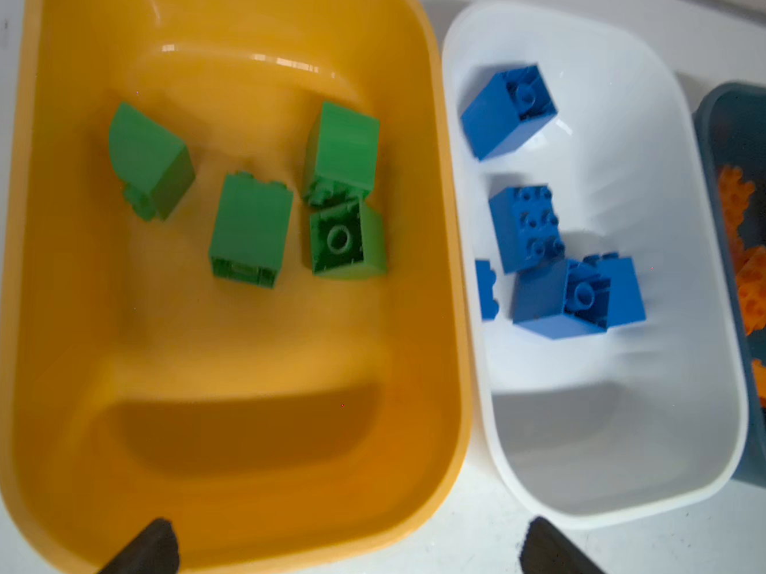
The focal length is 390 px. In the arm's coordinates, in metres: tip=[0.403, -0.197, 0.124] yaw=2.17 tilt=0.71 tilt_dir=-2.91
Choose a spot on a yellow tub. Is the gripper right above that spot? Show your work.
Yellow tub: pixel (266, 416)
Spot straight below the gripper: (280, 462)
Error right in the picture ≈ -0.008 m
Error up in the picture ≈ 0.021 m
Picture right, in the arm's axes = (cos(yaw), sin(yaw)) = (cos(2.17), sin(2.17)) = (-0.564, 0.826)
Picture up, in the arm's axes = (-sin(yaw), cos(yaw)) = (-0.826, -0.564)
Move = error right * picture right + error up * picture up = -0.008 * (-0.564, 0.826) + 0.021 * (-0.826, -0.564) = (-0.013, -0.018) m
Goal = tip + move = (0.403, -0.197) + (-0.013, -0.018) = (0.390, -0.215) m
Length of the move = sqrt((-0.013)^2 + (-0.018)^2) = 0.022 m
Lined up (within 0.02 m)? 0.022 >= 0.02, so no
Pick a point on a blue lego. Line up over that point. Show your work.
Blue lego: pixel (528, 234)
Spot straight below the gripper: (280, 462)
Error right in the picture ≈ 0.143 m
Error up in the picture ≈ 0.119 m
Picture right, in the arm's axes = (cos(yaw), sin(yaw)) = (cos(2.17), sin(2.17)) = (-0.564, 0.826)
Picture up, in the arm's axes = (-sin(yaw), cos(yaw)) = (-0.826, -0.564)
Move = error right * picture right + error up * picture up = 0.143 * (-0.564, 0.826) + 0.119 * (-0.826, -0.564) = (-0.179, 0.051) m
Goal = tip + move = (0.403, -0.197) + (-0.179, 0.051) = (0.224, -0.146) m
Length of the move = sqrt((-0.179)^2 + 0.051^2) = 0.186 m
Lined up to begin with (within 0.02 m)? 0.186 >= 0.02, so no
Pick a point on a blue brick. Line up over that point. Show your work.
Blue brick: pixel (562, 294)
Spot straight below the gripper: (280, 462)
Error right in the picture ≈ 0.143 m
Error up in the picture ≈ 0.079 m
Picture right, in the arm's axes = (cos(yaw), sin(yaw)) = (cos(2.17), sin(2.17)) = (-0.564, 0.826)
Picture up, in the arm's axes = (-sin(yaw), cos(yaw)) = (-0.826, -0.564)
Move = error right * picture right + error up * picture up = 0.143 * (-0.564, 0.826) + 0.079 * (-0.826, -0.564) = (-0.146, 0.074) m
Goal = tip + move = (0.403, -0.197) + (-0.146, 0.074) = (0.257, -0.123) m
Length of the move = sqrt((-0.146)^2 + 0.074^2) = 0.164 m
Lined up to begin with (within 0.02 m)? 0.164 >= 0.02, so no
